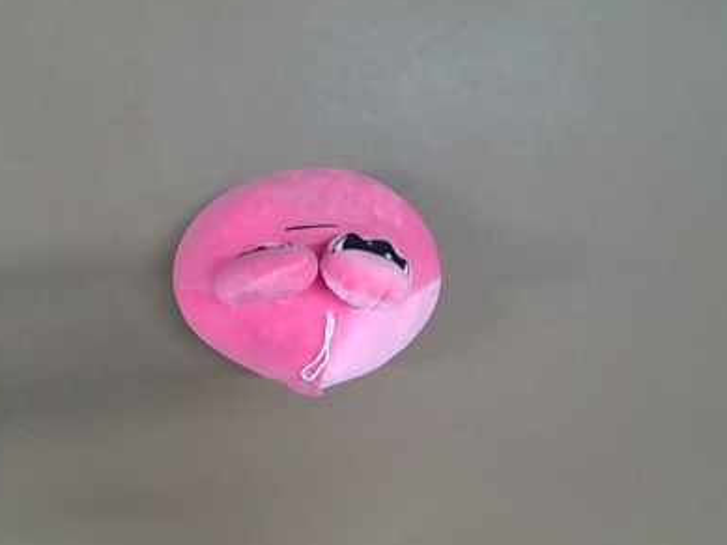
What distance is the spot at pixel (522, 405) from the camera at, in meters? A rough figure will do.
0.63 meters
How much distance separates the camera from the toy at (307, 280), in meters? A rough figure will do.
0.42 meters
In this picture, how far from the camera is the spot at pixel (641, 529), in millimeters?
655 millimeters
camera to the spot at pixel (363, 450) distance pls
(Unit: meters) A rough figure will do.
0.62 meters
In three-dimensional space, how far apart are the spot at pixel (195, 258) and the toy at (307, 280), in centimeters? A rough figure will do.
10 centimeters
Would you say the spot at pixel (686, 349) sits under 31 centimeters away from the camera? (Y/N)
N
